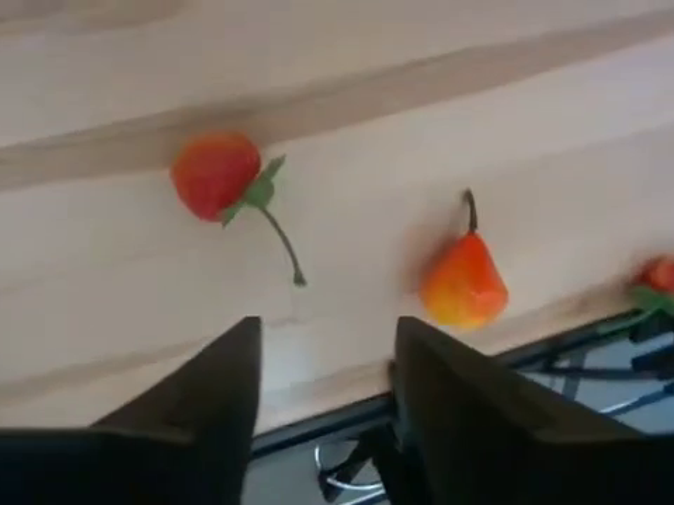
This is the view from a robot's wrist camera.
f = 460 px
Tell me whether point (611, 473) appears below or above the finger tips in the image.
In the image, point (611, 473) is below the finger tips.
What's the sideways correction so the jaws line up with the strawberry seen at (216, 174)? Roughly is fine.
32 mm to the left, roughly.
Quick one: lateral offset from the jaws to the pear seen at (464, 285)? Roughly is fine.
Roughly 50 mm to the right.
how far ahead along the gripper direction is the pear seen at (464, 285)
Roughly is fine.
Close to 53 mm.
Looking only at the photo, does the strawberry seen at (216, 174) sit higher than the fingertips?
Yes.
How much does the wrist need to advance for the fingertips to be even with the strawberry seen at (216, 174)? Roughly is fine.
30 mm.
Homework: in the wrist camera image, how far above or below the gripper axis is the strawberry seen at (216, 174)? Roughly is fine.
Should be 34 mm up.
